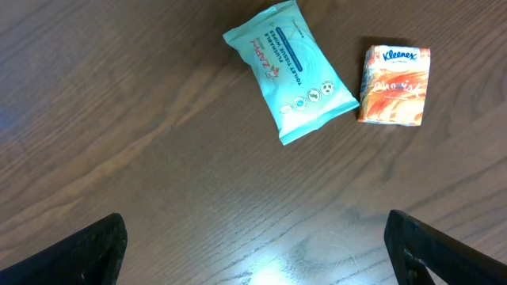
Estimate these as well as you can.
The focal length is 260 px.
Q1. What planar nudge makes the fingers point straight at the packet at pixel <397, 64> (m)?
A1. 0.136 meters right, then 0.037 meters up

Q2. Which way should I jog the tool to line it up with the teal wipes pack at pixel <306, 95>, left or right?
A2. right

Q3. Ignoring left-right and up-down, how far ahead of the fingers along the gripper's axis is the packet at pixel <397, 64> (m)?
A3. approx. 0.176 meters

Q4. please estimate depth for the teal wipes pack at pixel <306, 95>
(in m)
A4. approx. 0.251 meters

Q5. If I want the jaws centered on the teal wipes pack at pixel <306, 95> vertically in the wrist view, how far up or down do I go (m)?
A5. 0.008 meters up

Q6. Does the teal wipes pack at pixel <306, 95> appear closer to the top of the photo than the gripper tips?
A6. yes

